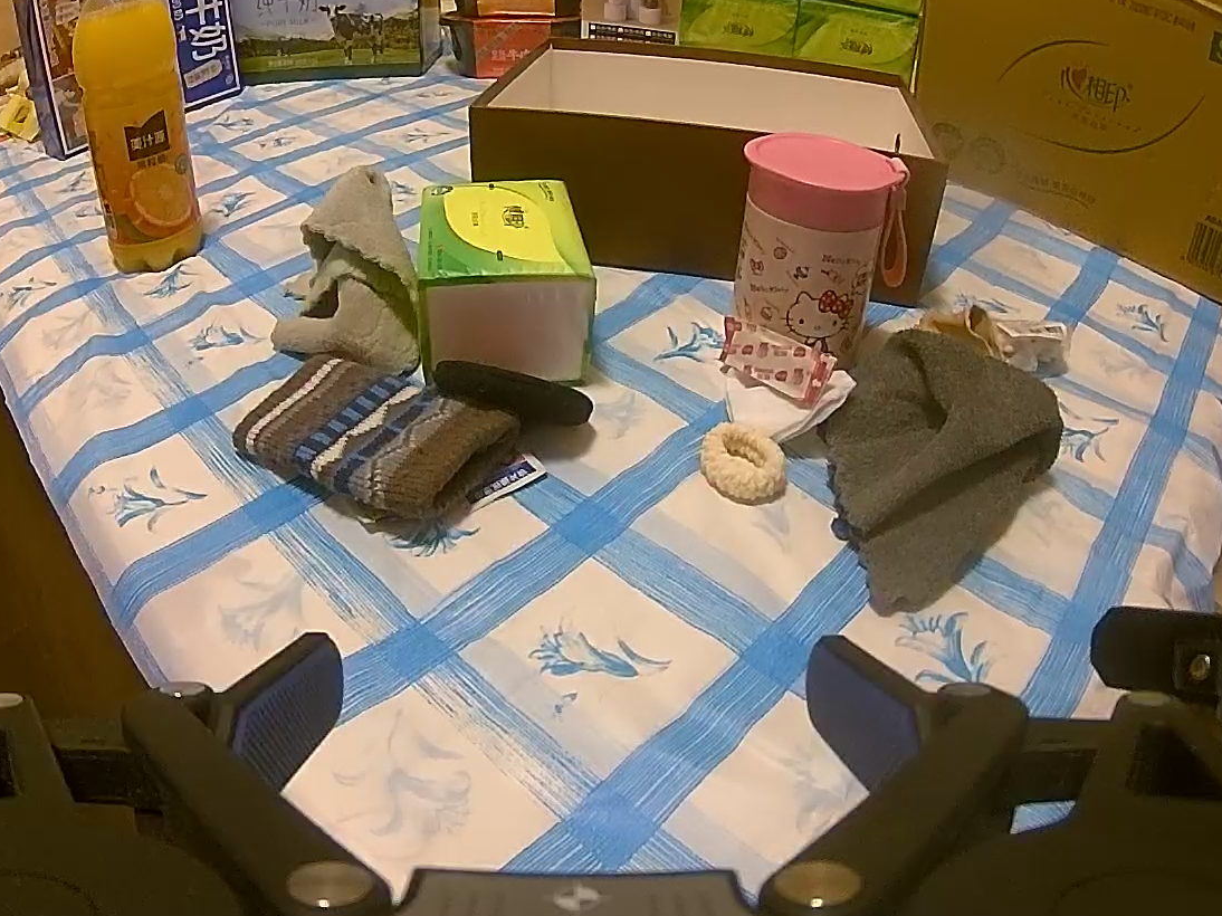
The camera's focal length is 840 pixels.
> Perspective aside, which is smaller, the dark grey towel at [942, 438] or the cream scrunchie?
the cream scrunchie
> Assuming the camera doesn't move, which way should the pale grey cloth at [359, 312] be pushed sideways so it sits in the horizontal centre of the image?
right
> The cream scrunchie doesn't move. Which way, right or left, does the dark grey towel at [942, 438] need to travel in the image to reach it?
left
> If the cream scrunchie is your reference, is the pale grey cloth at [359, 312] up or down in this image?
up
